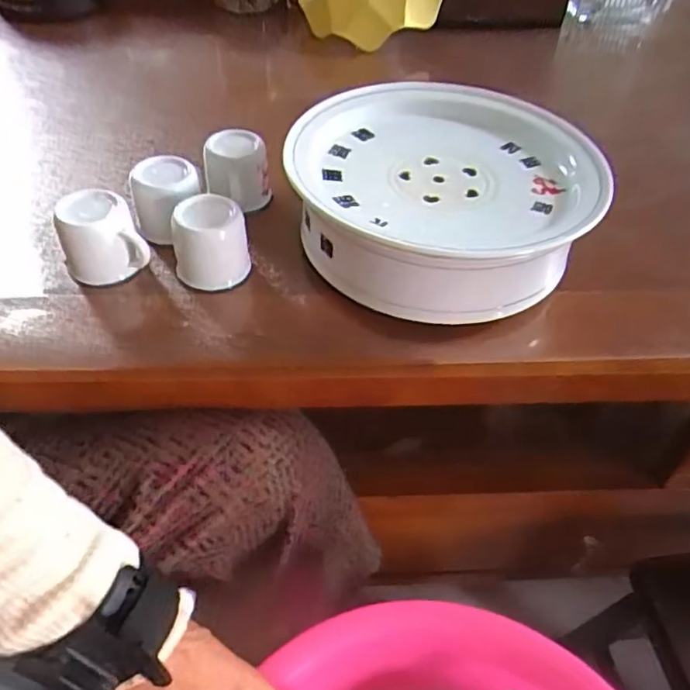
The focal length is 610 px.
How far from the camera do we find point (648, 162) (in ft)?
2.112

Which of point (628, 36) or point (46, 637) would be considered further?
point (628, 36)

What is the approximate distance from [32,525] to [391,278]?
0.806 ft

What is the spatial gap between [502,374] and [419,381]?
2.22 inches

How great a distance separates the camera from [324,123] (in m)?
0.477

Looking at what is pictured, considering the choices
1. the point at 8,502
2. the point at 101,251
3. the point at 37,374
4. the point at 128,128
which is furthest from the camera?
the point at 128,128

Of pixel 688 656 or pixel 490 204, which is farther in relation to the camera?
pixel 688 656

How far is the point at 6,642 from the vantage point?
0.841 feet

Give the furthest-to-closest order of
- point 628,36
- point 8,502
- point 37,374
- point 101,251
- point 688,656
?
point 628,36 > point 688,656 > point 101,251 > point 37,374 > point 8,502

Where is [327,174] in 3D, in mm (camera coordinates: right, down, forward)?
(-13, -125, 444)

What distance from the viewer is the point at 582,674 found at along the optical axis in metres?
0.393

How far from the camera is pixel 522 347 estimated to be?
449 mm

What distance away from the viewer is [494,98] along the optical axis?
20.04 inches

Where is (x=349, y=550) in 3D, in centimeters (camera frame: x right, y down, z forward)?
(0.4, 18.9, 55.7)

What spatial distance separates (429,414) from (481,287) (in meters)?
0.259

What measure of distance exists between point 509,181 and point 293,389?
8.88 inches

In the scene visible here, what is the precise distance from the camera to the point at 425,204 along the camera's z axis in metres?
0.437

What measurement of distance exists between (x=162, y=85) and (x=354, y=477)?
28.69 inches

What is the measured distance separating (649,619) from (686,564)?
6.3 centimetres

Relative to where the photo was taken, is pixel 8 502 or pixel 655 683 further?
pixel 655 683

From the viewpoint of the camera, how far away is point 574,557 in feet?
2.193

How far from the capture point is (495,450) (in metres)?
0.617

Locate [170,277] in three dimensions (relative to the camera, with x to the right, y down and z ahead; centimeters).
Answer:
(-13.1, -5.0, 45.4)
